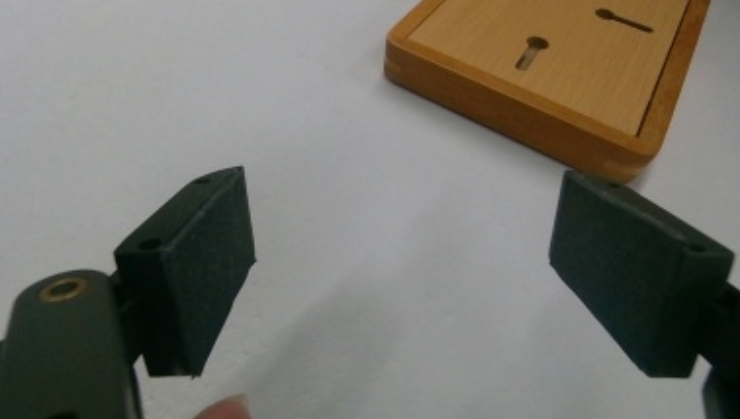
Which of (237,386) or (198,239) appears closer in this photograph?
(198,239)

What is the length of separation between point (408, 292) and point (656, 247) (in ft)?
0.269

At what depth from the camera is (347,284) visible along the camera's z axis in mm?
144

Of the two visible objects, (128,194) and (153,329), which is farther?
(128,194)

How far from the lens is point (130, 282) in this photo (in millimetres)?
70

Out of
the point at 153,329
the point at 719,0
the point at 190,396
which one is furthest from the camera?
the point at 719,0

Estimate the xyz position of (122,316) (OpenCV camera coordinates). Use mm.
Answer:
(-39, 17, 67)

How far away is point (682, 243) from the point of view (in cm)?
6.9

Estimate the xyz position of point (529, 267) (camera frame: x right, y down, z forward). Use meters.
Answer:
(0.057, 0.021, 0.151)

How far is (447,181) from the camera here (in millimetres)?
171

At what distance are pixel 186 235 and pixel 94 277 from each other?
0.60 inches

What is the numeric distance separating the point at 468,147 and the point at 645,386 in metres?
0.106

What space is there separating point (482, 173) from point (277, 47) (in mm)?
121

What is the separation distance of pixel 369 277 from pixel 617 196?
83 millimetres

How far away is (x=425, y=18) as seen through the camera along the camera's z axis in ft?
0.647

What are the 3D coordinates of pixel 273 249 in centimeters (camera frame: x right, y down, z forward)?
(-3.4, 1.4, 15.0)

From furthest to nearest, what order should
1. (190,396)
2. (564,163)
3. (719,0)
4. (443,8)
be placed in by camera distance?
(719,0) > (443,8) > (564,163) > (190,396)

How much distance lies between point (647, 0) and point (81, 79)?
0.279 m

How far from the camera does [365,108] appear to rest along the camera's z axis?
19.2 cm

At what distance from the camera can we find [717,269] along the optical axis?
68mm

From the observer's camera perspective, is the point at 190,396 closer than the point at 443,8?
Yes

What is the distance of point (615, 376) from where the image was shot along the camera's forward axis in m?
0.131

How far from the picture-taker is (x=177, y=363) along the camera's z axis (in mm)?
74
